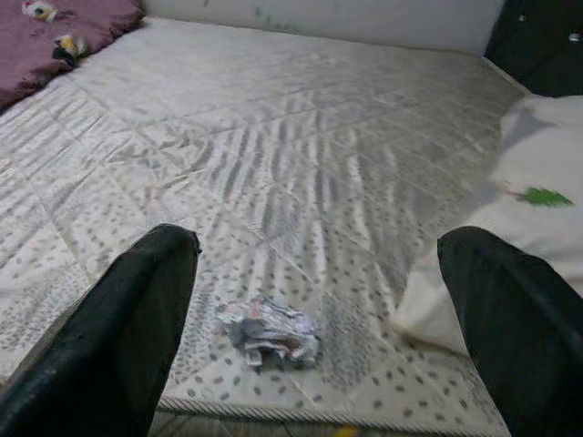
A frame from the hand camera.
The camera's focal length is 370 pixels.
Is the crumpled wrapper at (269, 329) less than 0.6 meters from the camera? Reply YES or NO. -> YES
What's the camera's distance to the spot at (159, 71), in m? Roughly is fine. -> About 0.91 meters from the camera.
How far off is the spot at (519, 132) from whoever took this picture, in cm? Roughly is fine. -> Roughly 57 centimeters.
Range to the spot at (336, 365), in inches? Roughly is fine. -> Roughly 14 inches.
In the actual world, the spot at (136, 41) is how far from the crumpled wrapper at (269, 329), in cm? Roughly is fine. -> Just about 106 centimeters.
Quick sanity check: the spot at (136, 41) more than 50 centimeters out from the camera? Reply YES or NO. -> YES
